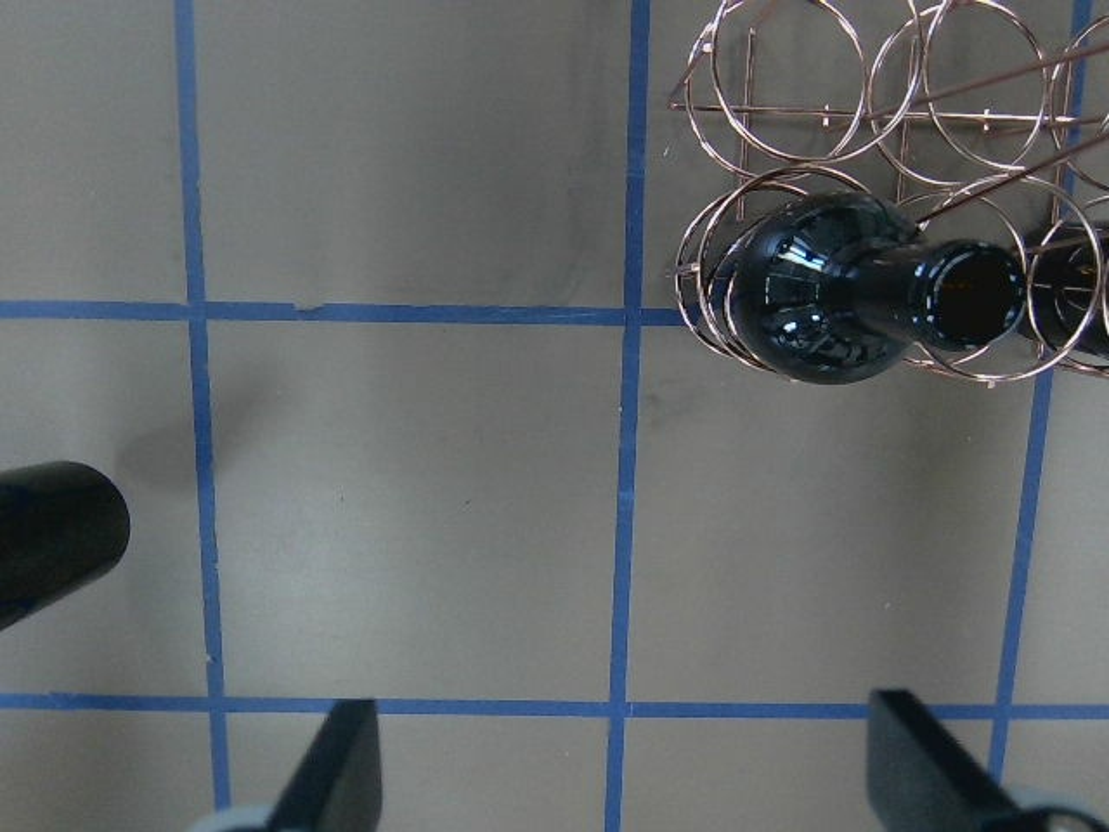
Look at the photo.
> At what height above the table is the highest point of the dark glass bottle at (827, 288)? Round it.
~25 centimetres
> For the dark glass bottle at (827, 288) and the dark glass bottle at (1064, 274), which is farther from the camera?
the dark glass bottle at (1064, 274)
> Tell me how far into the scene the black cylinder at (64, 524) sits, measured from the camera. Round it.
~35 centimetres
